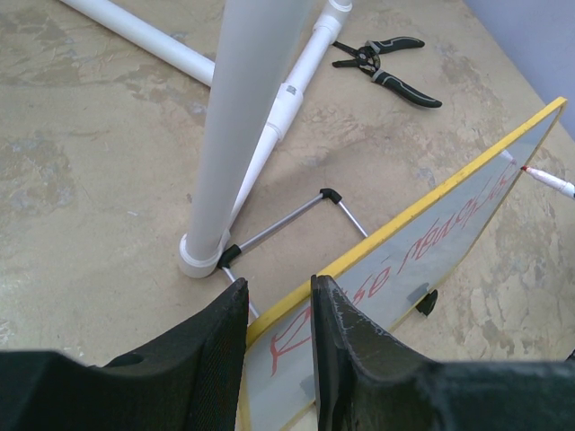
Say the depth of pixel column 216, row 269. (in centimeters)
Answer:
roughly 35.6 cm
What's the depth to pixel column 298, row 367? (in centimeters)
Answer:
roughly 21.2 cm
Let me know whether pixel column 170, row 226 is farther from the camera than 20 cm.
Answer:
yes
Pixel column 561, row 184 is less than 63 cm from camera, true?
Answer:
yes
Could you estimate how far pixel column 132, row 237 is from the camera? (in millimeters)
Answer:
roughly 345 mm
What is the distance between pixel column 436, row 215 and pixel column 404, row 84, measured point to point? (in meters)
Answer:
roughly 0.362 m
